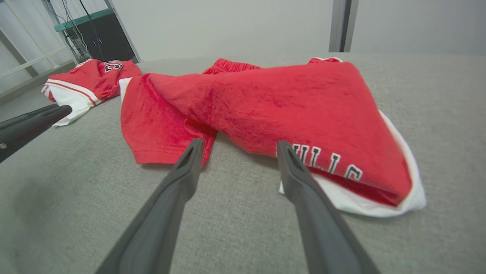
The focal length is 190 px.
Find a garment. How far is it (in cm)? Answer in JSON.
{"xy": [304, 104], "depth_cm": 14.4}
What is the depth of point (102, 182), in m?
0.20
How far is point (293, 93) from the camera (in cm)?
14.8
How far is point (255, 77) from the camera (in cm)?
16.1
